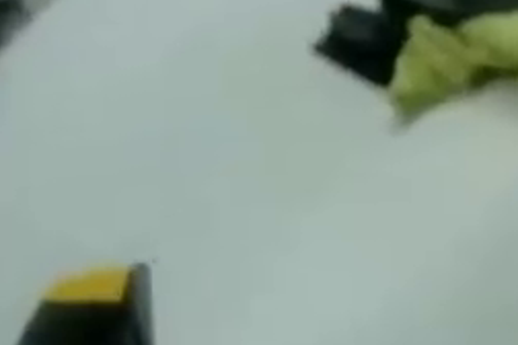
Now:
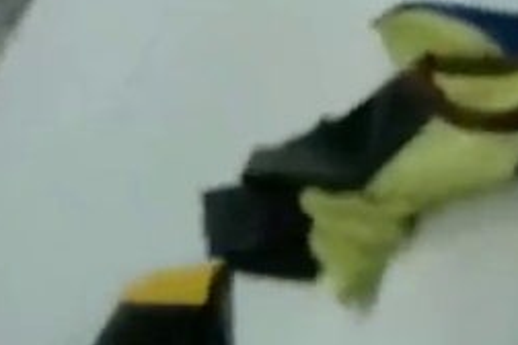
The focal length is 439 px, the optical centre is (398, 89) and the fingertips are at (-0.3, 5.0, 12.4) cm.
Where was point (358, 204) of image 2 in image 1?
[452, 41]
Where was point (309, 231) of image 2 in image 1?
[402, 45]
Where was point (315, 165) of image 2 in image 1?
out of view
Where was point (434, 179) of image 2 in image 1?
[514, 47]
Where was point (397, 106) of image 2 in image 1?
out of view
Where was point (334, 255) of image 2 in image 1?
[409, 70]
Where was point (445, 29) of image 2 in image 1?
out of view
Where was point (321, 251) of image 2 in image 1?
[401, 64]
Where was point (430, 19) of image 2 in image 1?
out of view
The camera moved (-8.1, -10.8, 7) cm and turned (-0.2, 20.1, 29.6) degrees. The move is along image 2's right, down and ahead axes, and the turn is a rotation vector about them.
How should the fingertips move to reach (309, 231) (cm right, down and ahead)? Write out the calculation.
Match in image 1: (402, 45)
Lens distortion: small
Corrected for the turn = (402, 45) rotated by (0.2, -20.1, -29.6) degrees = (224, 86)
Shift in y = 86 - 231 = -145 px
Pixels from centre = 86 - 89 = -3 px
Depth = (focal length * move down - pixels from centre * move ahead) / shift = (439 * (-10.8) - (-3) * 7) / (-145) = (-4741.2 - (-21)) / (-145) = -4720.2 / (-145) = 32.6 cm
Right of the camera ≈ -7.0 cm
Down from the camera ≈ 11.1 cm
From the fingertips = (right, down, depth) - fingertips = (-7.0, 11.1, 32.6) - (-0.3, 5.0, 12.4) = (-6.7, 6.1, 20.2) cm
Is that point where the fingertips would close? no
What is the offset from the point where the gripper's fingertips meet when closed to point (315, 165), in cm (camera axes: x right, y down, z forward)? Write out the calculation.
Match in image 1: out of view, so can't triangulate
Depth ≈ 30.1 cm
Right of the camera ≈ -5.9 cm
Down from the camera ≈ 5.3 cm
From the fingertips = (right, down, depth) - fingertips = (-5.9, 5.3, 30.1) - (-0.3, 5.0, 12.4) = (-5.6, 0.3, 17.7) cm
Is that point where the fingertips would close? no
